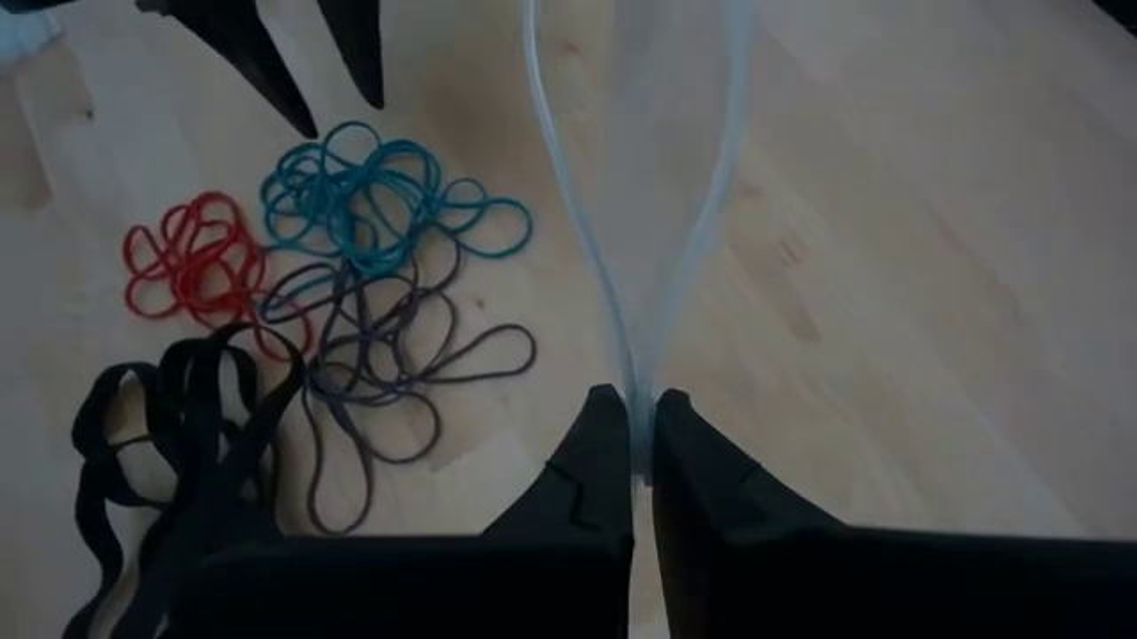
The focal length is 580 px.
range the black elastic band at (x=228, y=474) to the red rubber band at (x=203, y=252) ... 13 cm.
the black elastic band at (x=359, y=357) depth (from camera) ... 28 cm.
